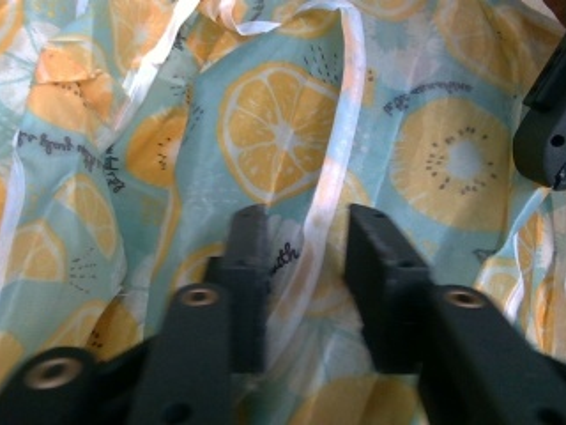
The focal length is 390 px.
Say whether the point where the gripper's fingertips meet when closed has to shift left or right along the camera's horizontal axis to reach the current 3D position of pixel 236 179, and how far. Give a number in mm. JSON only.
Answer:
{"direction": "left", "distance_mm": 22}

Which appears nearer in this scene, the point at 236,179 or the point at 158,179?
the point at 236,179

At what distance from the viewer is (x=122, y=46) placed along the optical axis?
0.16m

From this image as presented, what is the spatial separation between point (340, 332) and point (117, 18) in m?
0.16

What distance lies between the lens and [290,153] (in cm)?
12.9

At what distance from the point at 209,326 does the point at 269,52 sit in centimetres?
10.8

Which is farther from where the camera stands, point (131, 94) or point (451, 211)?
point (131, 94)

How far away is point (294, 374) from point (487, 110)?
111 mm

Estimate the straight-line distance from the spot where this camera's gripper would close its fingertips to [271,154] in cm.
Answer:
3.3

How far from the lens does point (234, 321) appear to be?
7.6 cm

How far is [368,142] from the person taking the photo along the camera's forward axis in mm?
129

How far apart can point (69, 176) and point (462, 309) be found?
11.6 centimetres

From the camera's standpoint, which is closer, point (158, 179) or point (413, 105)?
point (413, 105)

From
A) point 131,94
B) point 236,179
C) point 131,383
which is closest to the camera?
point 131,383

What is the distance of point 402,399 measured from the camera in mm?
86

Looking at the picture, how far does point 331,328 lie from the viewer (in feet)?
0.31

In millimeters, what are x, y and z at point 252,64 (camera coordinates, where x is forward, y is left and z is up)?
(136, 11, 53)

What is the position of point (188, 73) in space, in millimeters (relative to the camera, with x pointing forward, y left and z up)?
(183, 45, 67)

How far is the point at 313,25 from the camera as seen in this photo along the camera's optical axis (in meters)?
0.14

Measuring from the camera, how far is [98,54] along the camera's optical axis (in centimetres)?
14.7

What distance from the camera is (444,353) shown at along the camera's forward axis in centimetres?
6.3

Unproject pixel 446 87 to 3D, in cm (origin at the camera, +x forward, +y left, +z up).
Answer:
(13.9, -5.9, 4.5)

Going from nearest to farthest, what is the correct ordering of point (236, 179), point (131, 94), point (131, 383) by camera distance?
point (131, 383) → point (236, 179) → point (131, 94)

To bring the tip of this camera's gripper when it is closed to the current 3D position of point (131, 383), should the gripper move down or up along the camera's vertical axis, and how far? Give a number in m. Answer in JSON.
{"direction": "down", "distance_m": 0.021}

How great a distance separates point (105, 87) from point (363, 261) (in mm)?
119

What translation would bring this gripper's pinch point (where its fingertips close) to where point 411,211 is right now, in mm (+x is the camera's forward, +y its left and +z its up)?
(4, -32, 8)

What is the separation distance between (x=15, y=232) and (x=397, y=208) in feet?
0.37
